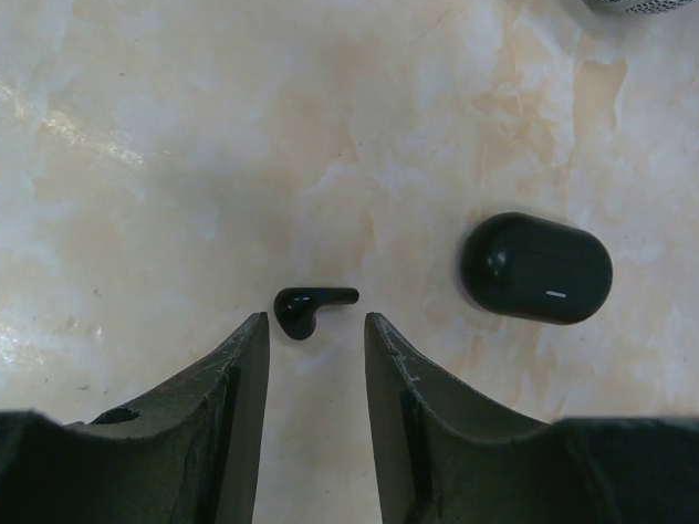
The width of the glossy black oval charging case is 3.7 centimetres.
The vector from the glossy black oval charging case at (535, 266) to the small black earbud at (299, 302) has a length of 8.8 centimetres.
